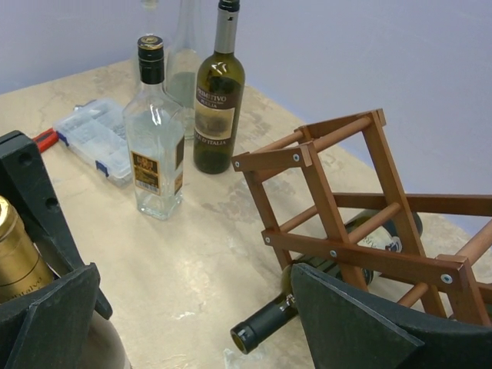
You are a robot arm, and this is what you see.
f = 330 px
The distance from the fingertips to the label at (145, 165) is 33.0 cm.
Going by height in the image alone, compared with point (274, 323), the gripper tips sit higher.
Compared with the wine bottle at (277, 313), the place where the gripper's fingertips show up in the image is higher.
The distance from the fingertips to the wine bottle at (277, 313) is 24.8 cm.
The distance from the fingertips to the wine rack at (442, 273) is 21.0 cm.
